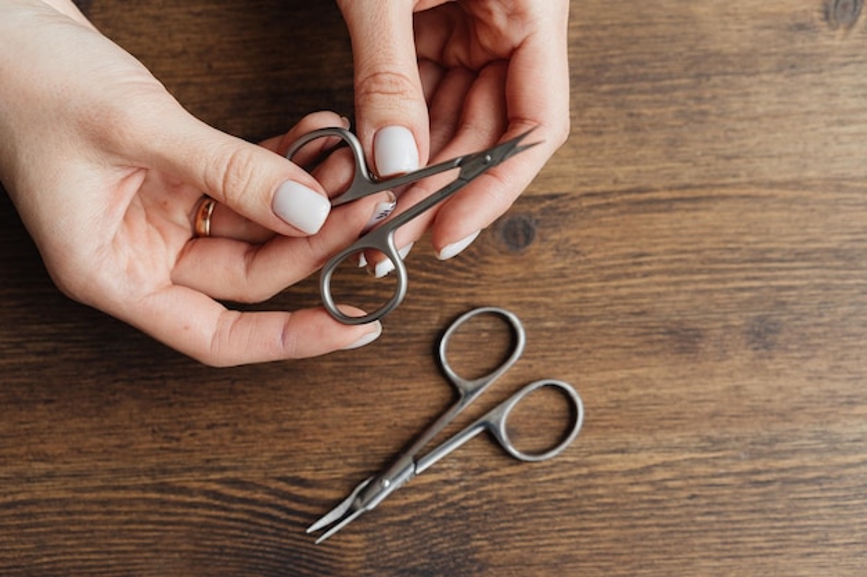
Q: how long is the scissor handle near x=502, y=429 actually, not in the image
No need to be exact.
A: The physical length of the scissor handle near x=502, y=429 comes to roughly 56 millimetres.
Q: Length of the stainless steel scissor near x=457, y=440 (longest side)? No need to be exact.
A: At full length, the stainless steel scissor near x=457, y=440 measures close to 91 millimetres.
Q: Tell me the width of the stainless steel scissor near x=457, y=440 in the real world. No need to be exact.
A: In reality, the stainless steel scissor near x=457, y=440 is 44 millimetres wide.
Q: open gripper how much for the scissor ring handle near x=360, y=245? No need to be exact.
A: The breadth of the scissor ring handle near x=360, y=245 is about 23 millimetres.
